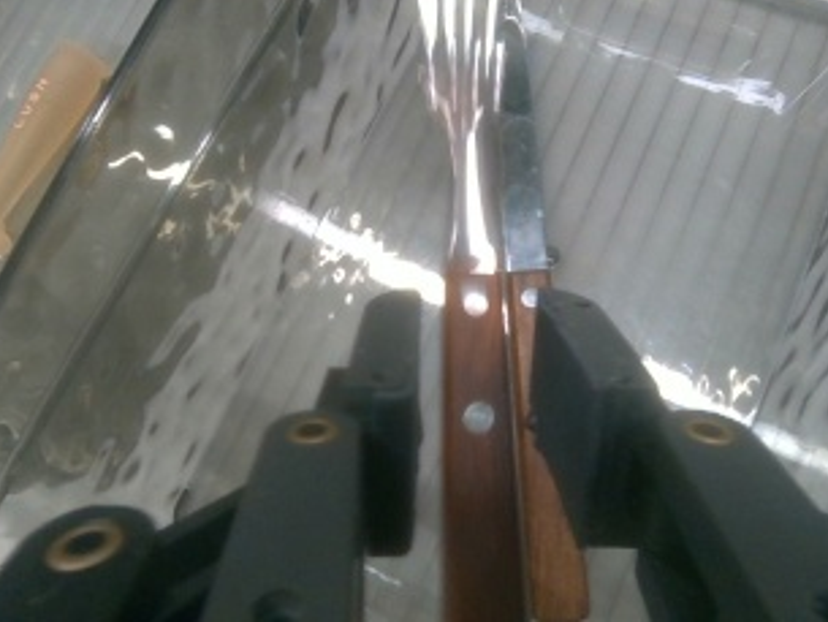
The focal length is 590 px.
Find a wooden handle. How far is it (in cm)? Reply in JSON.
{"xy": [484, 593], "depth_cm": 9.8}
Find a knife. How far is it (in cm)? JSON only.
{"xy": [555, 566], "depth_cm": 10.1}
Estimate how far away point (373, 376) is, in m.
0.082
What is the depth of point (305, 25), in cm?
14.6
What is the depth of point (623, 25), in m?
0.208
